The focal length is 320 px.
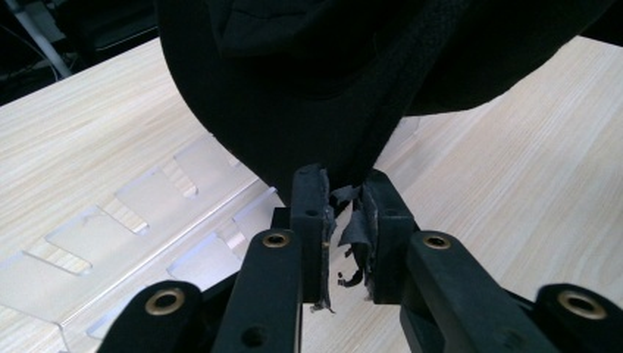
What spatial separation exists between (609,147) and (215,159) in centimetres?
31.6

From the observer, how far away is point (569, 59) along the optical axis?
1.125 ft

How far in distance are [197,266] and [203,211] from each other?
8.2 cm

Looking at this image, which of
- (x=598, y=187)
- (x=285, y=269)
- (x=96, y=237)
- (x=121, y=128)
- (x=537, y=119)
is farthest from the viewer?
(x=121, y=128)

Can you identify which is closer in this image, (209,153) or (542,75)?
(209,153)

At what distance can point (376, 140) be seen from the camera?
89mm

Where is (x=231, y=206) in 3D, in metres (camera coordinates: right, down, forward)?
(-0.063, 0.023, 0.249)

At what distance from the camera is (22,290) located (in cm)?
17.3

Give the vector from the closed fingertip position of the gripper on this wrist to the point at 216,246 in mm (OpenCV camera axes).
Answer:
(-58, 28, 50)

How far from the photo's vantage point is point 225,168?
23.1 cm

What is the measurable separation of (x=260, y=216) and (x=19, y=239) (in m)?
0.22

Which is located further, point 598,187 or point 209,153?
point 598,187

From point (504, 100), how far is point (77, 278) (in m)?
0.38

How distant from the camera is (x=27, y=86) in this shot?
55.09 inches

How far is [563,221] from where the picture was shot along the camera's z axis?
0.731 ft

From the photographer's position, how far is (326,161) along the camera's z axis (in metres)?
0.12

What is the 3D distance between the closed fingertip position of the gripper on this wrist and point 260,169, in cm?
8.0

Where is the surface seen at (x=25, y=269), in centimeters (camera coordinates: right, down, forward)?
(-15.1, 4.9, 16.7)

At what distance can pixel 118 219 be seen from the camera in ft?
0.62

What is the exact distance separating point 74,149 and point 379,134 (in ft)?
1.10

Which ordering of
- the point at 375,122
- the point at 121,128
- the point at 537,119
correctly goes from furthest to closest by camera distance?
the point at 121,128 > the point at 537,119 > the point at 375,122

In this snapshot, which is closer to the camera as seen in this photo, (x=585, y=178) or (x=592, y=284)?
(x=592, y=284)

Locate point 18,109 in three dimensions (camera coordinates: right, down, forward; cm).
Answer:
(-33.4, -7.6, 36.0)

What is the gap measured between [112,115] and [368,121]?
0.35m

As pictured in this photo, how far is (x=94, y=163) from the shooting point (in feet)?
0.97

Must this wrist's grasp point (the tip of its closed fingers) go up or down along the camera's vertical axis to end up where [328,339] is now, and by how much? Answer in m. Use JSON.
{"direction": "down", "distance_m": 0.088}

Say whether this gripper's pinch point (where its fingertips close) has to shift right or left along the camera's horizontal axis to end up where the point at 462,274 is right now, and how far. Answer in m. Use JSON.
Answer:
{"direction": "right", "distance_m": 0.020}
